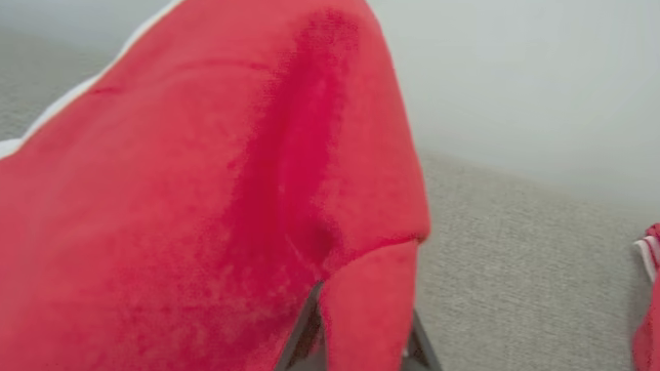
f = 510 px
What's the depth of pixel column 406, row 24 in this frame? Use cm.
approx. 39.1 centimetres
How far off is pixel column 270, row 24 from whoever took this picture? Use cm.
approx. 11.5 centimetres
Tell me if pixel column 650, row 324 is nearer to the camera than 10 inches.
yes
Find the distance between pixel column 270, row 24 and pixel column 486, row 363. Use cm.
approx. 13.5 centimetres
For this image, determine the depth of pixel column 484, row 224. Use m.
approx. 0.242 metres
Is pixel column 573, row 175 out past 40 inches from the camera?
no
